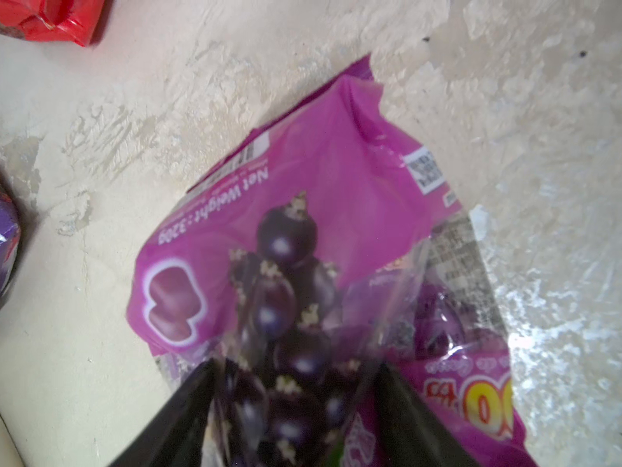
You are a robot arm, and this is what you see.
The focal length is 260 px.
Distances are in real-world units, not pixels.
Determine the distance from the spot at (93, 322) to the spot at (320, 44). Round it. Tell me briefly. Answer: It comes to 24 cm.
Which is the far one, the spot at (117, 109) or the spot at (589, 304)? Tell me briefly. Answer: The spot at (117, 109) is farther.
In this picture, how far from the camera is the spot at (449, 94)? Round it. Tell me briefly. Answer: The depth is 13 cm.
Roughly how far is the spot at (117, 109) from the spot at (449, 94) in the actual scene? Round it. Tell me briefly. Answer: They're about 22 cm apart.
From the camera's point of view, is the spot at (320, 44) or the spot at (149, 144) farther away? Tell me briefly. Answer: the spot at (149, 144)
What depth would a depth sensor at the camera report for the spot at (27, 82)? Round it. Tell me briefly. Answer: Maybe 21 cm.
